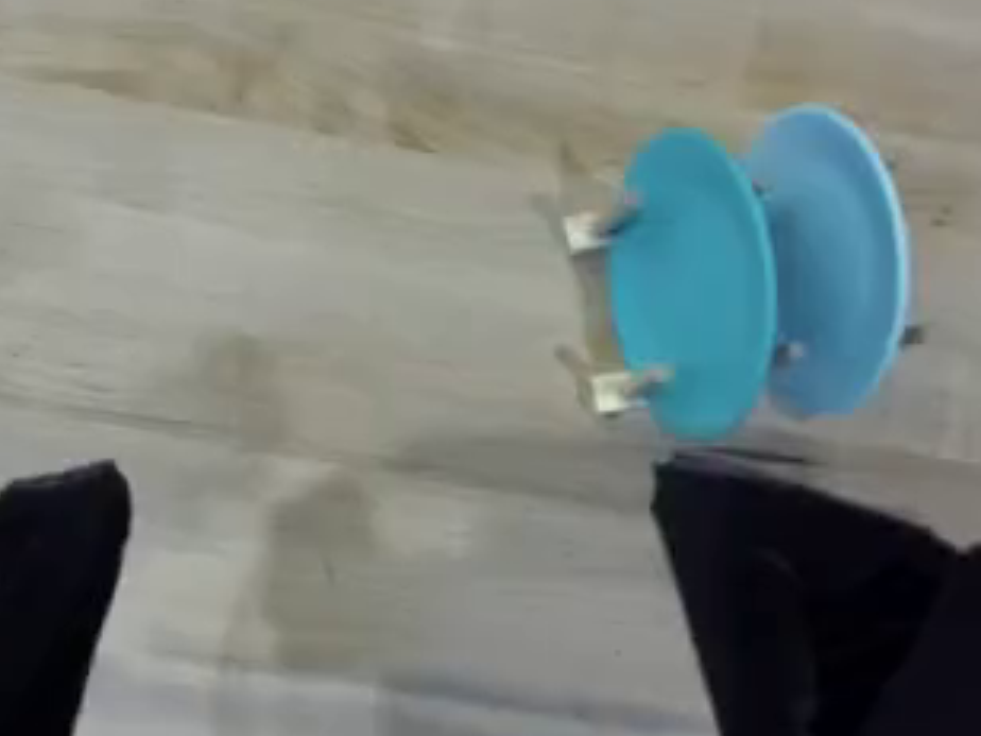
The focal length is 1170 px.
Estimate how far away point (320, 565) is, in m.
0.480
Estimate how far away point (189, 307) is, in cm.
48.4
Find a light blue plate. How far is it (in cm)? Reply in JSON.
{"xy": [692, 259], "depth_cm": 42.7}
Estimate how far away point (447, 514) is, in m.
0.485
